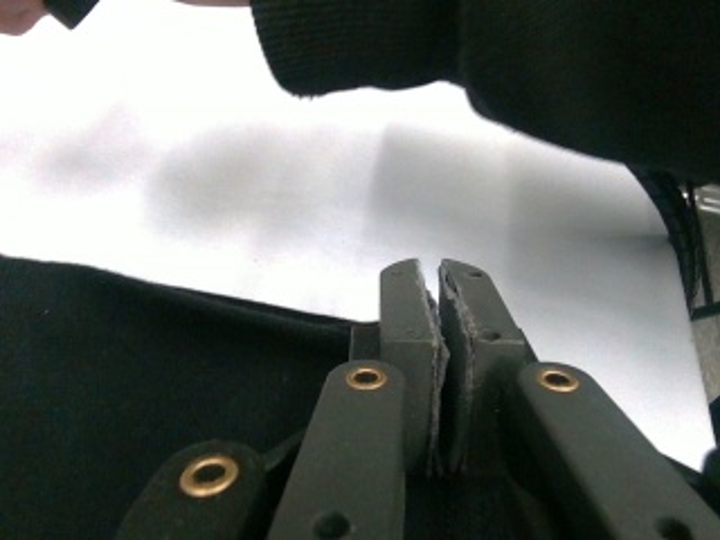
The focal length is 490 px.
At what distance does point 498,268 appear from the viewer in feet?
0.630

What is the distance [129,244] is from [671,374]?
0.677 ft

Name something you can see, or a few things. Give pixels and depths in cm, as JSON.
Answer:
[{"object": "black cloth", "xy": [79, 381], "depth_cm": 15.5}]

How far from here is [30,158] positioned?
0.207m

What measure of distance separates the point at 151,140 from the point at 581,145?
0.178 m

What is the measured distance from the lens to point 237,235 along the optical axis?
0.193m

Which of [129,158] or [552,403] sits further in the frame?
[129,158]

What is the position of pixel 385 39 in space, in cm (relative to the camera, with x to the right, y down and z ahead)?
(0.6, -5.1, 10.8)

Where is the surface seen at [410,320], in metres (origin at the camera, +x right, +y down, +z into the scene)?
(0.009, 0.009, 0.089)

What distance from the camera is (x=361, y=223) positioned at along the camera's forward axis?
0.200 metres

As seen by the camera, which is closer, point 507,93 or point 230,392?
point 507,93

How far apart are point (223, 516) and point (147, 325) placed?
130 mm

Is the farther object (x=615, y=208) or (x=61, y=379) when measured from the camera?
(x=615, y=208)

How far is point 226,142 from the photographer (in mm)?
219

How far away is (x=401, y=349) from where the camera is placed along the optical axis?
3.27 inches

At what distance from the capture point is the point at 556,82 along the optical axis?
0.106m

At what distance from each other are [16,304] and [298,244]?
0.096m

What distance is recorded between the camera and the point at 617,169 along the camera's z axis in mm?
230
